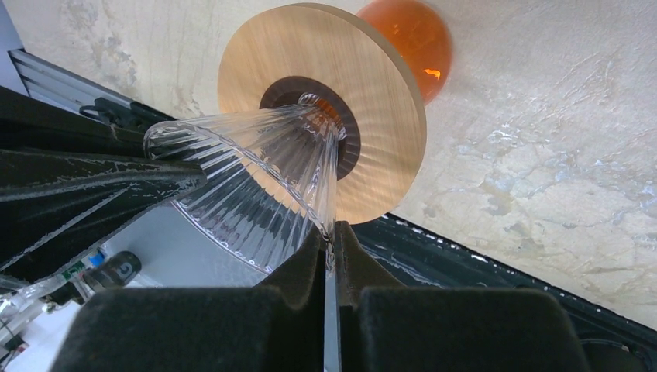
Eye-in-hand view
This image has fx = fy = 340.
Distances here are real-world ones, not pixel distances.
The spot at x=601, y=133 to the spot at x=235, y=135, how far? In the real scene, the spot at x=601, y=133 and the spot at x=235, y=135 are separated by 255 mm, point to point.
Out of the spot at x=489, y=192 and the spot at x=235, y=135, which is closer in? Of the spot at x=489, y=192 and the spot at x=235, y=135, the camera is closer to the spot at x=235, y=135.
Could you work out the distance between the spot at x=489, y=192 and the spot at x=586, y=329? The segment joining the spot at x=489, y=192 and the spot at x=586, y=329 has a length of 173 mm.
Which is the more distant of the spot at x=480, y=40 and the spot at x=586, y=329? Looking at the spot at x=480, y=40 and the spot at x=586, y=329, the one further back is the spot at x=586, y=329.
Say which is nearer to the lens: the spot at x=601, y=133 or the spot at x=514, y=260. Comparing how far the spot at x=601, y=133 and the spot at x=514, y=260 are from the camera, the nearer is the spot at x=601, y=133.
